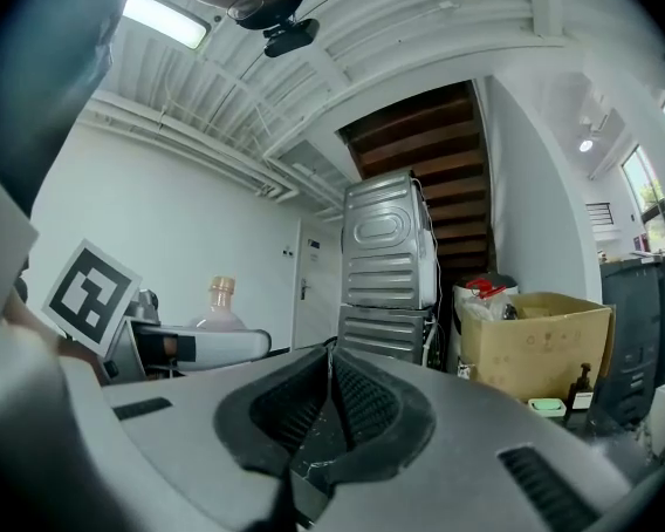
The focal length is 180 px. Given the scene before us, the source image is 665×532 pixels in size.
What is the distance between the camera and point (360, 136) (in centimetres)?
144.4

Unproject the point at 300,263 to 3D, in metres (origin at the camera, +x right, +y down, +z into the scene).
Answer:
(-0.503, -0.044, 2.735)

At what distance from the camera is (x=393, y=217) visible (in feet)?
3.178

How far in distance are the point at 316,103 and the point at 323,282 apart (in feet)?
8.374

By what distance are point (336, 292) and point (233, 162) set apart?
8.656 ft

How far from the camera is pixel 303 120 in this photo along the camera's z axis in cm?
123.2

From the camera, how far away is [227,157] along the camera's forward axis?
1572 millimetres

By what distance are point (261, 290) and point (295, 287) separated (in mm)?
558

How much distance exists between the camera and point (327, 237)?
3.271 metres

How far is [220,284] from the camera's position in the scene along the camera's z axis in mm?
178

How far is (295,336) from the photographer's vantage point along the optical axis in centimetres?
254.3

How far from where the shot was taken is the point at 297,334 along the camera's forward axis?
8.480 feet

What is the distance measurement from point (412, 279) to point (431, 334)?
0.305m

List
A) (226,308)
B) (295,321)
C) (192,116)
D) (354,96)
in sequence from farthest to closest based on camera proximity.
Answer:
(295,321) > (192,116) > (354,96) > (226,308)

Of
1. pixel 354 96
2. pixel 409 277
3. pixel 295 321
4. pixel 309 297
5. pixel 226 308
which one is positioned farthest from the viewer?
pixel 309 297

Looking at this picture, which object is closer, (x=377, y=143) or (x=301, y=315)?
(x=377, y=143)

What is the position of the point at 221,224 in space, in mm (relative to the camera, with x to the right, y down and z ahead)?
(-1295, -480, 1838)

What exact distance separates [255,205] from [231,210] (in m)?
0.359

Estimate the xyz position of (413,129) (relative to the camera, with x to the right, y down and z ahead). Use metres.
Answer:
(0.740, -1.226, 1.273)

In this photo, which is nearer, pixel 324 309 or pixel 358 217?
pixel 358 217

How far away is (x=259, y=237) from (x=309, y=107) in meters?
1.619

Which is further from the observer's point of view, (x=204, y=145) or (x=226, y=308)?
(x=204, y=145)

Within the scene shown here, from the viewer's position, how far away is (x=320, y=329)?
2.933 metres
